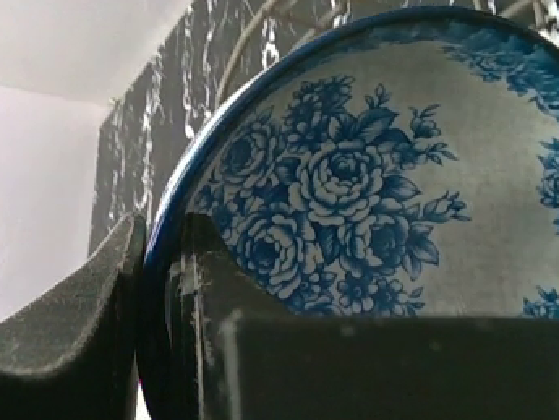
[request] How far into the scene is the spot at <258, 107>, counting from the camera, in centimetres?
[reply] 15.0
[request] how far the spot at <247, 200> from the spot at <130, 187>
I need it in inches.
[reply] 27.2
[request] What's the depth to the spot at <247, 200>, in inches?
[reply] 6.5
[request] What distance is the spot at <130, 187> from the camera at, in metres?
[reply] 0.829
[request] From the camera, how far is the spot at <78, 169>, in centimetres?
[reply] 100.9
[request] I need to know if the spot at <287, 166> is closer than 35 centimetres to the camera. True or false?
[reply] true
